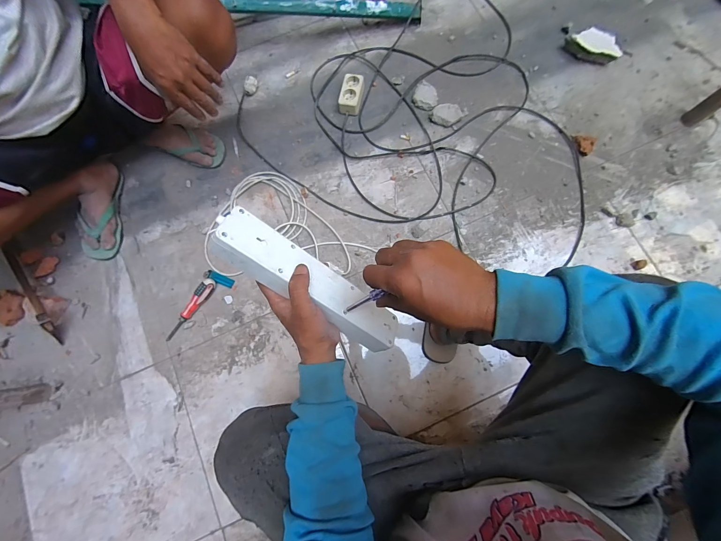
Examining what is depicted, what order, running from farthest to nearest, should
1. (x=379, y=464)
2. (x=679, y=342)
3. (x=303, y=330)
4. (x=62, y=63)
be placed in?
(x=62, y=63) → (x=379, y=464) → (x=303, y=330) → (x=679, y=342)

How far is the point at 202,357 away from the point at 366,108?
81.0 cm

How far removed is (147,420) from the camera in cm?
72.5

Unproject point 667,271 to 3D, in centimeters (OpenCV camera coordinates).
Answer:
(76.0, 0.3, 76.0)

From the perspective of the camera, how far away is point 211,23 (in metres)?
0.570

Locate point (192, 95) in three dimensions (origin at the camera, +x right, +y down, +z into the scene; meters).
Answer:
(-0.301, -0.313, 0.549)

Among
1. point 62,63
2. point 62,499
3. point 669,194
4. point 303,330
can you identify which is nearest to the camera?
point 303,330

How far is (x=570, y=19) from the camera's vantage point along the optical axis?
93.3cm

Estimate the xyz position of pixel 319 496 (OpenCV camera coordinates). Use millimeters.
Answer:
(-44, 244, 331)

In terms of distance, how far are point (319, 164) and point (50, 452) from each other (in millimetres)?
951

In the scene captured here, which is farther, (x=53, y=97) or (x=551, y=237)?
(x=551, y=237)

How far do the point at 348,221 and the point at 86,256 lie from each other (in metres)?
0.698

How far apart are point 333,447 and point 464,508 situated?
0.155 meters

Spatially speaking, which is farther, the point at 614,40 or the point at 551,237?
the point at 614,40

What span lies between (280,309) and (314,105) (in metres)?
0.746

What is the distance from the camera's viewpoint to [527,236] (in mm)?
798

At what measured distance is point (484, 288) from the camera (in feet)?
0.877

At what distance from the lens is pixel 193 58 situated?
52.0cm

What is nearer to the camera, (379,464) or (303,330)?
(303,330)

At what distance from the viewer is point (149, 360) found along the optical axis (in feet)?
2.483

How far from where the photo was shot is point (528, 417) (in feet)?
1.237

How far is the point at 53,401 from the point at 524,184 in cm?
129.5

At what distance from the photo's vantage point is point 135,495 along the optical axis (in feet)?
2.265
